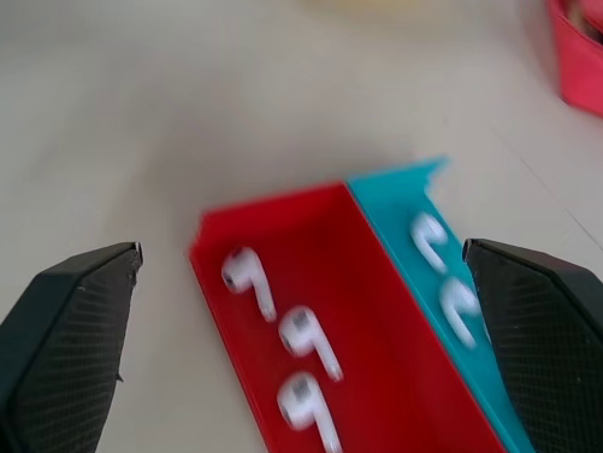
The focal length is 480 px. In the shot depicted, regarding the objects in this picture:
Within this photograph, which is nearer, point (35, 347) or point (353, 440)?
point (35, 347)

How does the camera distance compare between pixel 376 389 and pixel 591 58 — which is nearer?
pixel 376 389

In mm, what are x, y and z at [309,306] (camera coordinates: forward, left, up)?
(225, -4, -38)

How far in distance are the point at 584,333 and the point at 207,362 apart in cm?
15.8

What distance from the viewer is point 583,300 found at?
0.229ft

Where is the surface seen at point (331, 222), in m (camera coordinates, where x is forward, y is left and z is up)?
(0.241, -0.015, 0.002)

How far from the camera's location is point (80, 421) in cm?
6.9

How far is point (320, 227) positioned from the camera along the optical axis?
0.248 meters

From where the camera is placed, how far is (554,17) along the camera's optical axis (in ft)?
1.556

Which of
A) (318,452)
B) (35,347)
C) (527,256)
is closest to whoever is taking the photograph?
(35,347)

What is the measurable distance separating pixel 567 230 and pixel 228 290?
232 millimetres

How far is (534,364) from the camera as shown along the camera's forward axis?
0.078 m

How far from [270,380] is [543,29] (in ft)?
1.512

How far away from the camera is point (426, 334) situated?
0.687 feet

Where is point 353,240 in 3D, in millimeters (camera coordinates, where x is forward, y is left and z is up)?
(233, -25, -7)

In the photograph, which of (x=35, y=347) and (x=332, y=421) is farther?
(x=332, y=421)

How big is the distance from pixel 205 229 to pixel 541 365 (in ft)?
0.521

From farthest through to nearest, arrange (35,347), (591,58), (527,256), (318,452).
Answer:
(591,58) > (318,452) > (527,256) > (35,347)

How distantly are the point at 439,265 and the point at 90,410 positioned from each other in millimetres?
206

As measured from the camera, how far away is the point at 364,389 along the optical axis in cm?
21.0

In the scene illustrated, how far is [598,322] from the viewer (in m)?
0.066

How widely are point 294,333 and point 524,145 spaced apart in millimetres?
247

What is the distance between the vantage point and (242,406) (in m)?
0.191
